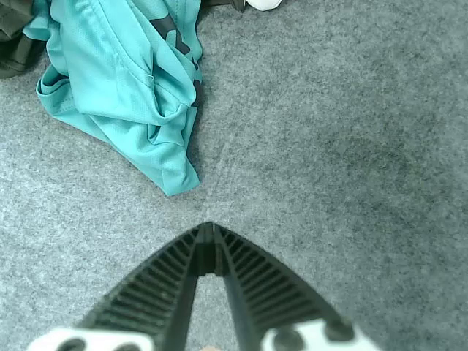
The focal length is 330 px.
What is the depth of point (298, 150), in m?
0.268
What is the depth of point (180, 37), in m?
0.249
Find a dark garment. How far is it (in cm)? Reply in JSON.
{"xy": [13, 40], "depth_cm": 25.4}
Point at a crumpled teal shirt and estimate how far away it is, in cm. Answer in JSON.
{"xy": [118, 81], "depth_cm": 23.5}
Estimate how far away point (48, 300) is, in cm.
27.7
